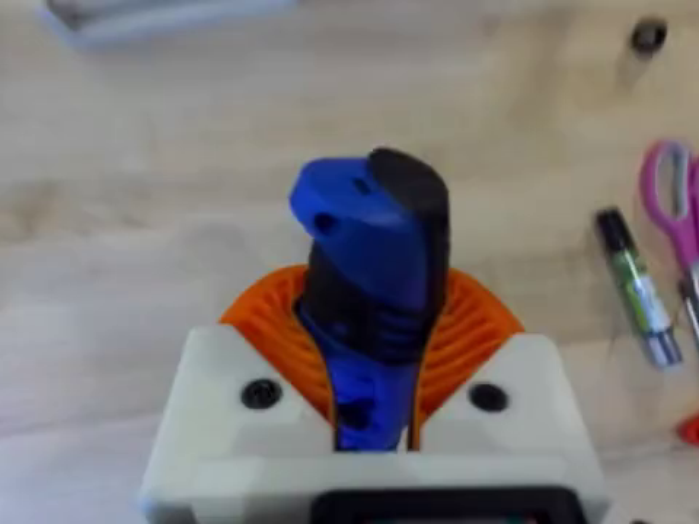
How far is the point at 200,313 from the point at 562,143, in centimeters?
About 32.5 centimetres
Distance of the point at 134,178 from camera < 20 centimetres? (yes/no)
No
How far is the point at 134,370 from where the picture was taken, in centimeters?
About 40.2 centimetres
